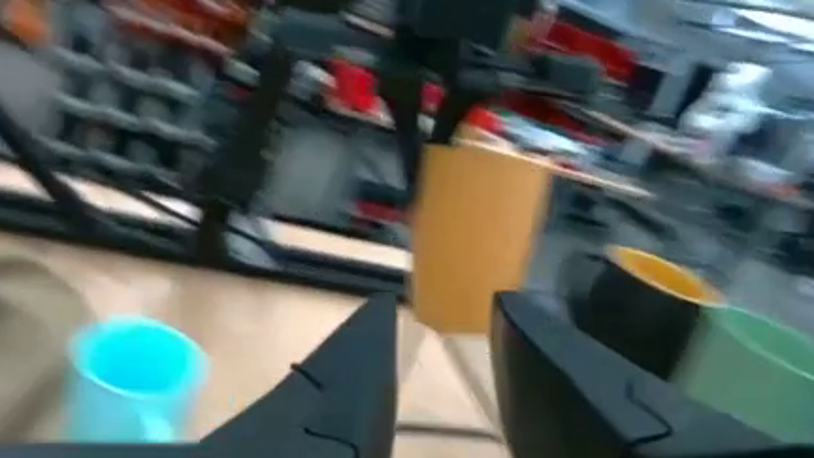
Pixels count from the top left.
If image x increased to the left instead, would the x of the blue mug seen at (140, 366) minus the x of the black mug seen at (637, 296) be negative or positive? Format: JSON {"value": "positive"}
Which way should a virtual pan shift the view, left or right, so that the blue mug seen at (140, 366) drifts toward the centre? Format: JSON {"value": "left"}
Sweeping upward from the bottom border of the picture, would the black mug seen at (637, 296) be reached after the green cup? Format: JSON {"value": "yes"}
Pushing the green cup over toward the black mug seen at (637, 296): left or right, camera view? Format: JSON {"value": "left"}
